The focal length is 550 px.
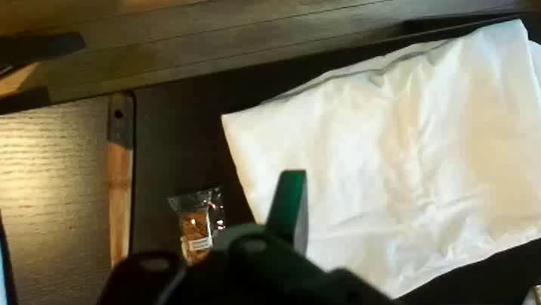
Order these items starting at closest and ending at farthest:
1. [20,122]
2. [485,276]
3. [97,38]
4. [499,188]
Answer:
1. [20,122]
2. [499,188]
3. [485,276]
4. [97,38]

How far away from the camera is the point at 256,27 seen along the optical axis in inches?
53.56

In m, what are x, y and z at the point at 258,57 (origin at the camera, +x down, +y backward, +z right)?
(-0.233, -1.376, -0.029)

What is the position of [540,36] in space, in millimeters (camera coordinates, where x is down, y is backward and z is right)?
(-131, -585, 304)

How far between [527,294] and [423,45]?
33.6 cm

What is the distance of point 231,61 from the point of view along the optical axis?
1.37 m

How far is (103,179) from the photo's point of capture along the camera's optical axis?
22.09 inches

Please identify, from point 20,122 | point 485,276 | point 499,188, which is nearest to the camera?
point 20,122

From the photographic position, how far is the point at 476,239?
1.937ft

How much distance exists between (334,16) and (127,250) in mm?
952

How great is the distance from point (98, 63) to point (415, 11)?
0.78 metres

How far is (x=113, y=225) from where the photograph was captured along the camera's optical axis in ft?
1.87

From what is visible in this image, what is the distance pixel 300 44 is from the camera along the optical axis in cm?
137.6

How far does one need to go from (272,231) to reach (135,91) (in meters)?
0.45

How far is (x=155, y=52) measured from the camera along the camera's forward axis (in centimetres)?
135.5

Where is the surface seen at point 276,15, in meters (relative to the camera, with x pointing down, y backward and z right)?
(-0.336, -1.358, 0.017)

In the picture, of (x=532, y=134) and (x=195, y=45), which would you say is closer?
(x=532, y=134)

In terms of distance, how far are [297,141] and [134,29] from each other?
0.90 meters

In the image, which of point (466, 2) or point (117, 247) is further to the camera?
point (466, 2)

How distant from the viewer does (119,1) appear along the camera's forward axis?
1.32 m

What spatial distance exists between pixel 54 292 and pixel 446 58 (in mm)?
450

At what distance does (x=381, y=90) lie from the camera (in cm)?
55.2

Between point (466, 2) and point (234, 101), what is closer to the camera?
point (234, 101)
